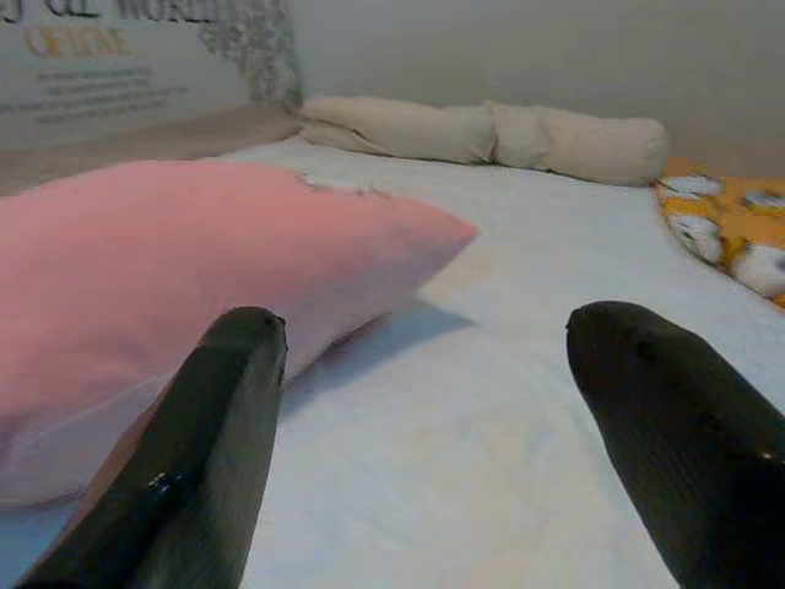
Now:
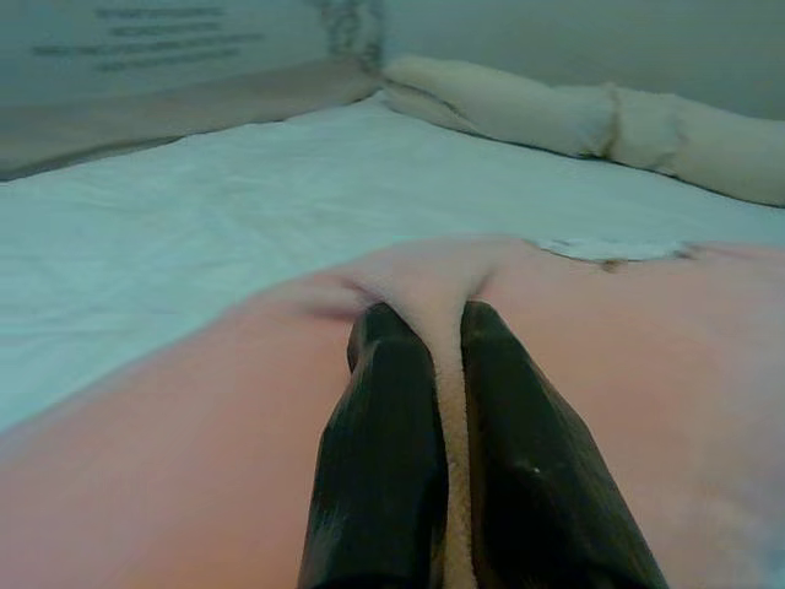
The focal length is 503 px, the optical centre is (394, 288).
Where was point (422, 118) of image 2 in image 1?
[337, 146]
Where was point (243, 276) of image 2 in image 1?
hidden
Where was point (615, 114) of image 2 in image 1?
[493, 126]
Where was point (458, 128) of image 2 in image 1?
[367, 151]
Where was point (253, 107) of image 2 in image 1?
[184, 148]
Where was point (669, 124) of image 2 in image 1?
[537, 129]
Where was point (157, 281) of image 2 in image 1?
hidden
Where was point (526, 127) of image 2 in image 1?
[423, 143]
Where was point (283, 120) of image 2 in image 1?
[212, 157]
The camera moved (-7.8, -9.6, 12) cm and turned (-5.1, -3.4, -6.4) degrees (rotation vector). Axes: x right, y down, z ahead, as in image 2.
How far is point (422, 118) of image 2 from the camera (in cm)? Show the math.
Match in image 1: (337, 146)
Lens distortion: small
Corrected for the turn = (337, 146) rotated by (5.1, 3.4, 6.4) degrees = (385, 93)
Parallax in x = 385 − 422 = -37 px
Pixels from centre = 385 − 394 = -9 px
Depth = (focal length × move right − pixels from centre × move ahead) ÷ parallax = (503 × (-7.8) − (-9) × 12) ÷ (-37) = (-3923.4 − (-108)) ÷ (-37) = -3815.4 ÷ (-37) = 103.1 cm
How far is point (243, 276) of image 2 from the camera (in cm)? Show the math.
Match in image 1: hidden, so can't triangulate
Depth by eye ≈ 45.7 cm
